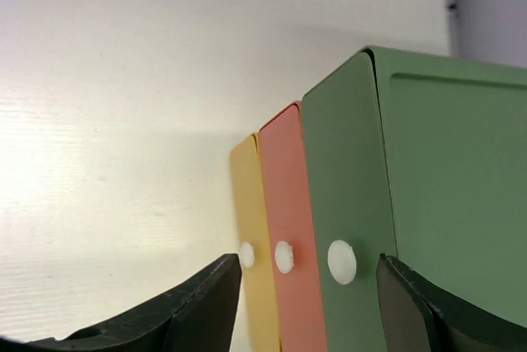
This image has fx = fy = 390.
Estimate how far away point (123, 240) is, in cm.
30.7
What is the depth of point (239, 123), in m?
0.360
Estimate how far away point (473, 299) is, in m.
0.184
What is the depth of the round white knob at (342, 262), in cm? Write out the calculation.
Physical size ≈ 2.2 cm
Edges: (342, 240), (342, 284)
Size in pixels = 284 - 240 = 44 px
Depth = focal length · physical size / size in pixels = 390 · 2.2 / 44 = 19.5 cm
